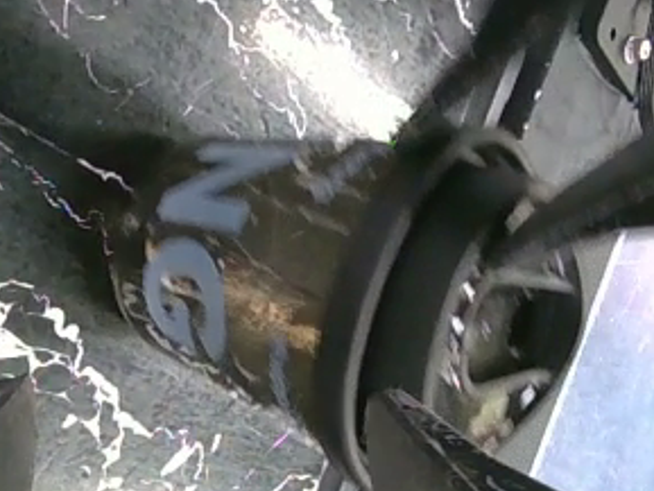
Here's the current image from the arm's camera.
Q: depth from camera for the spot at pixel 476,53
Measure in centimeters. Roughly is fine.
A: It's about 15 centimeters away.
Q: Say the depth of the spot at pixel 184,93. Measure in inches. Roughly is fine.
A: Close to 10 inches.
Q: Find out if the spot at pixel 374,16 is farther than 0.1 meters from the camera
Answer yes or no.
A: yes
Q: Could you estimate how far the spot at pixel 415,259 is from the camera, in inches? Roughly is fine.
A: Approximately 7 inches.
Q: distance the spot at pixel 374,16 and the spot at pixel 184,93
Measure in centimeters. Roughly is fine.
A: 9 centimeters or so.
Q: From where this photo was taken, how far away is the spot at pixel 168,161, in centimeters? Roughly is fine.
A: Somewhere near 24 centimeters.
